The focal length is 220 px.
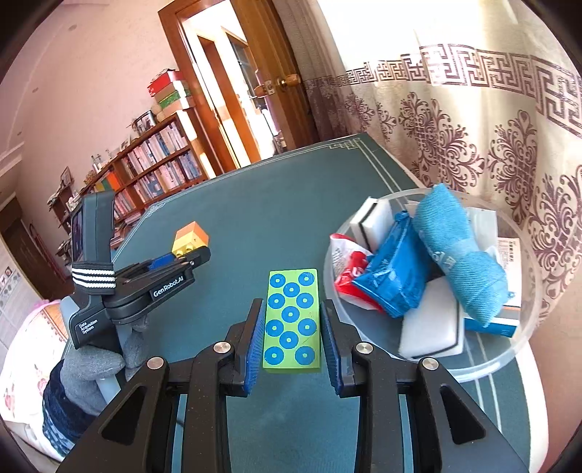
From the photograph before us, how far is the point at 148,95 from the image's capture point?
45.64 inches

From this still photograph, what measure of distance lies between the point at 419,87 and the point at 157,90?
5.288 ft

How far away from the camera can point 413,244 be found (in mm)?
164

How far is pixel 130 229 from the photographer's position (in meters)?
1.831

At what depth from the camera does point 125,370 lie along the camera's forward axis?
0.455 ft

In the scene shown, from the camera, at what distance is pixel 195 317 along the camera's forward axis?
0.258 m

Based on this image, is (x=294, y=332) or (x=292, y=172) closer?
(x=294, y=332)

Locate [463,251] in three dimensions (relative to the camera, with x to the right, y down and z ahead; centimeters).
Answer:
(11.9, 0.3, 12.1)

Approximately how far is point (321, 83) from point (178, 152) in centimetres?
107.0

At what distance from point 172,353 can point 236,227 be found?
236mm

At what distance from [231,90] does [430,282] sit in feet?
9.206

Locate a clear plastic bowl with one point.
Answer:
(524, 342)

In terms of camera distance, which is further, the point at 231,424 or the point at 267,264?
the point at 267,264

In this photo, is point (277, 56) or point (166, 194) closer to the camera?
point (277, 56)

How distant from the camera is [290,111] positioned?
2.504ft

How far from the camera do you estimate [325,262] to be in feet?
0.696

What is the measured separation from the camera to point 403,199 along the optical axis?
0.253m

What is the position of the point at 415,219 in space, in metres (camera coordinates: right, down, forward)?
(0.098, -0.021, 0.157)

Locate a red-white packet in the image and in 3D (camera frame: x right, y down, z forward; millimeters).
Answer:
[347,269], at (44, 18, 172)
